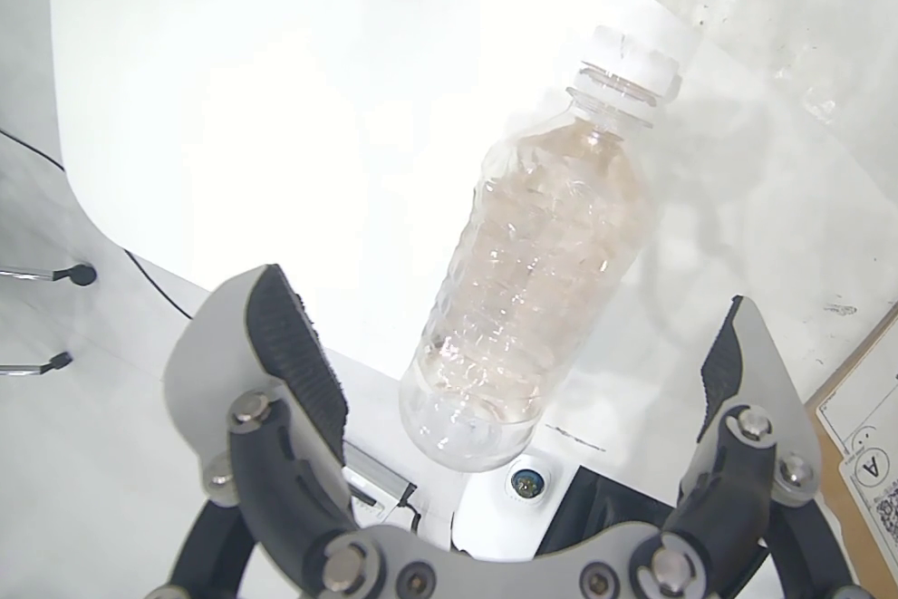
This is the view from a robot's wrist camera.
Can the hand, opened 10cm, get around the bottle at (563, 209)? (yes/no)
Yes
Give an estimate of the overall length of the bottle at (563, 209).
About 17.3cm
The bottle at (563, 209) is how far from the camera?
About 15.2cm
